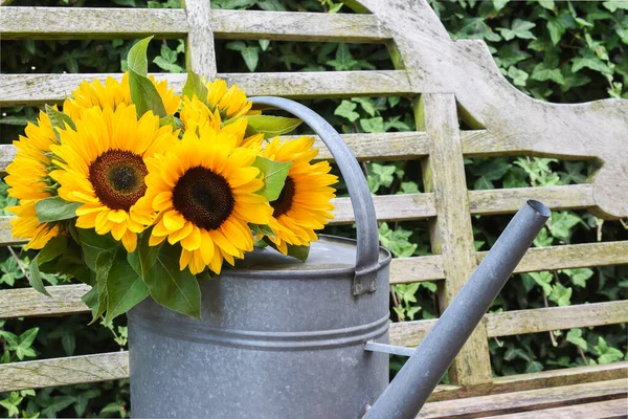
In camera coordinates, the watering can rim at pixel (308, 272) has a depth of 104 cm.
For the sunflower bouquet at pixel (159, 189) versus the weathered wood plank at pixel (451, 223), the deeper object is the weathered wood plank.
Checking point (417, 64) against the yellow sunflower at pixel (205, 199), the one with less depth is the yellow sunflower at pixel (205, 199).
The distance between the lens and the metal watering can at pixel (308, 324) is 105 cm.
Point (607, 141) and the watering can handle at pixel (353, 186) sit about 75 cm from each other.
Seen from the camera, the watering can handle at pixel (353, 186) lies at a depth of 106 cm.
